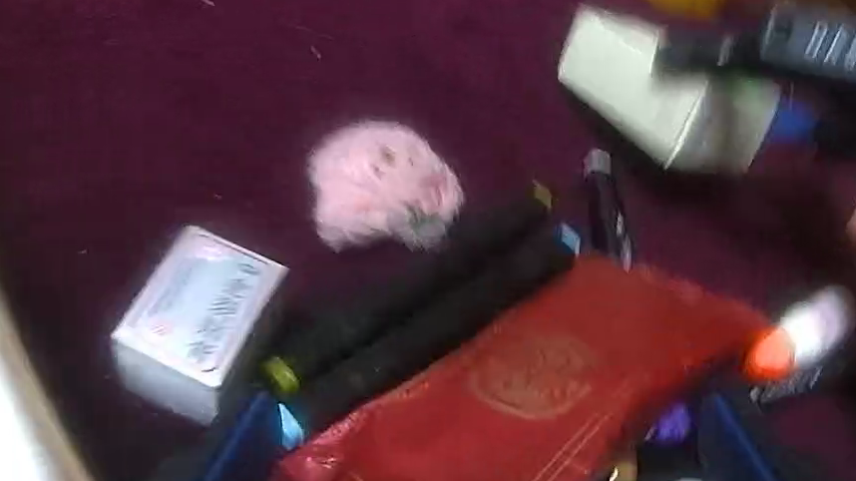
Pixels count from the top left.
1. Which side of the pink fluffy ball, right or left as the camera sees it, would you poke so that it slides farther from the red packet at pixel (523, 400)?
right
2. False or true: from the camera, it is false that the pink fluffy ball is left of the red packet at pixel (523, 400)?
false
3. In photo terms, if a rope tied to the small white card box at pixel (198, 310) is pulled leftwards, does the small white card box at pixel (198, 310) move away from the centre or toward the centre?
away from the centre
